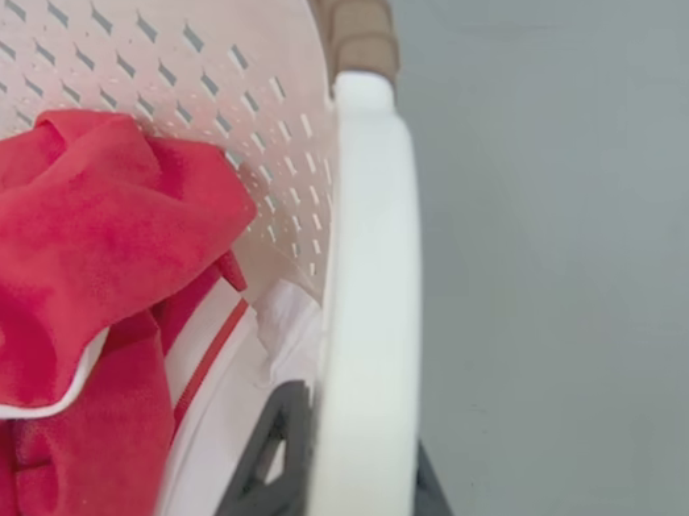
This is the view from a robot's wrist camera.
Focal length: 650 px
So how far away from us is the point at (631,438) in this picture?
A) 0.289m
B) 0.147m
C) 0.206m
C
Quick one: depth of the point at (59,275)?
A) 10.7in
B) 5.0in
B
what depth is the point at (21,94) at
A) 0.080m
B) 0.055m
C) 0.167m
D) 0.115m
C
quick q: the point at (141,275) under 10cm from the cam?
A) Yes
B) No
B
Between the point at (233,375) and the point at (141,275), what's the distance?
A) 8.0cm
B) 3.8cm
B
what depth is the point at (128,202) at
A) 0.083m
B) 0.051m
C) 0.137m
C
